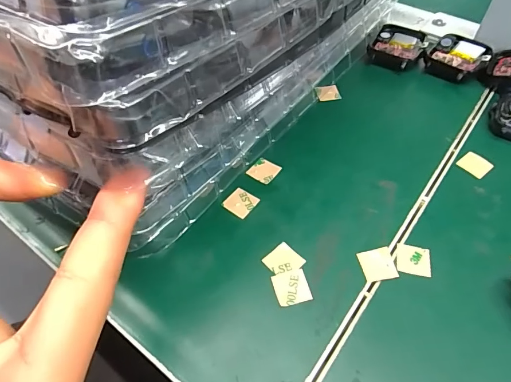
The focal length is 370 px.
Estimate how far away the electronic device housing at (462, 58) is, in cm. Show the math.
Edge pixels: (424, 69), (492, 49)
Physical size ≈ 5.2 cm
Size in pixels = sqrt((492 - 424)^2 + (69 - 49)^2) = 71 px
Depth = focal length * physical size / size in pixels = 370 * 5.2 / 71 = 27.1 cm
